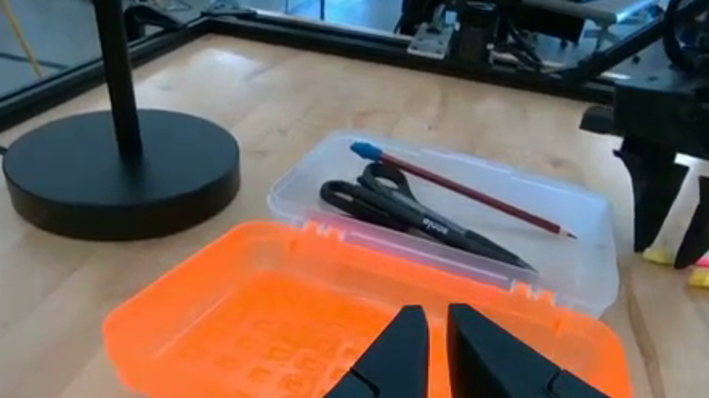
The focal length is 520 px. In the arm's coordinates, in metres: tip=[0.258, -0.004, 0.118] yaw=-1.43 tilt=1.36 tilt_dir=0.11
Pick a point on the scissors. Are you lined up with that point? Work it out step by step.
Scissors: at (374, 199)
Where the gripper would land if it went straight down: below the image
Error right in the image ≈ -0.003 m
Error up in the image ≈ 0.241 m
Image right, in the arm's axes = (cos(yaw), sin(yaw)) = (cos(-1.43), sin(-1.43)) = (0.140, -0.990)
Image up, in the arm's axes = (-sin(yaw), cos(yaw)) = (0.990, 0.140)
Move = error right * image right + error up * image up = -0.003 * (0.140, -0.990) + 0.241 * (0.990, 0.140) = (0.238, 0.037) m
New position = tip + move = (0.258, -0.004) + (0.238, 0.037) = (0.496, 0.033) m
Length of the move = sqrt(0.238^2 + 0.037^2) = 0.241 m
Lined up (within 0.02 m)? 0.241 >= 0.02, so no
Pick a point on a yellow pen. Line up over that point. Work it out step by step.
Yellow pen: at (706, 278)
Where the gripper would land if it went straight down: below the image
Error right in the image ≈ 0.233 m
Error up in the image ≈ 0.204 m
Image right, in the arm's axes = (cos(yaw), sin(yaw)) = (cos(-1.43), sin(-1.43)) = (0.140, -0.990)
Image up, in the arm's axes = (-sin(yaw), cos(yaw)) = (0.990, 0.140)
Move = error right * image right + error up * image up = 0.233 * (0.140, -0.990) + 0.204 * (0.990, 0.140) = (0.235, -0.202) m
New position = tip + move = (0.258, -0.004) + (0.235, -0.202) = (0.493, -0.206) m
Length of the move = sqrt(0.235^2 + (-0.202)^2) = 0.310 m
Lined up before moving (within 0.02 m)? 0.310 >= 0.02, so no
